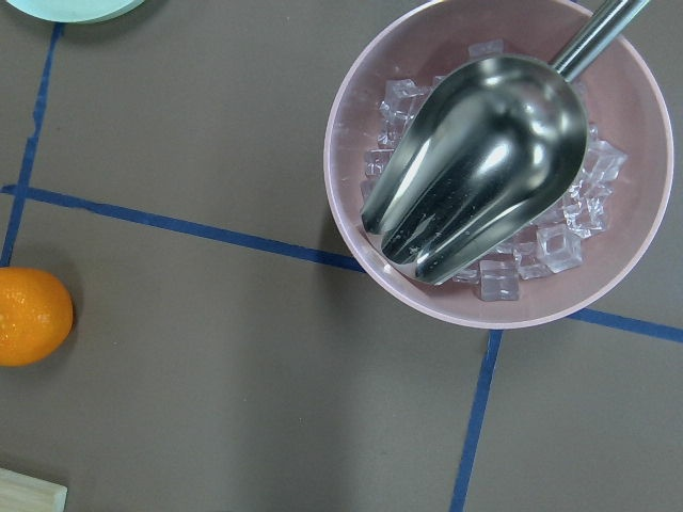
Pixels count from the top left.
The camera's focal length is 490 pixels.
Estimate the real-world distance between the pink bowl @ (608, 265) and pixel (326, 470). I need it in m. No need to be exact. around 0.26 m
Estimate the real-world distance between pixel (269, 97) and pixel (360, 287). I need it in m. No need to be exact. around 0.17 m
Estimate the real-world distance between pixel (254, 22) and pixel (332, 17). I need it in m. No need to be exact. around 0.06 m
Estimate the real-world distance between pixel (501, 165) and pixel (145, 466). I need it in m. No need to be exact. around 0.36 m
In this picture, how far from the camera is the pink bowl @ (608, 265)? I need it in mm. around 299 mm
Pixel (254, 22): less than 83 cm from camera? yes
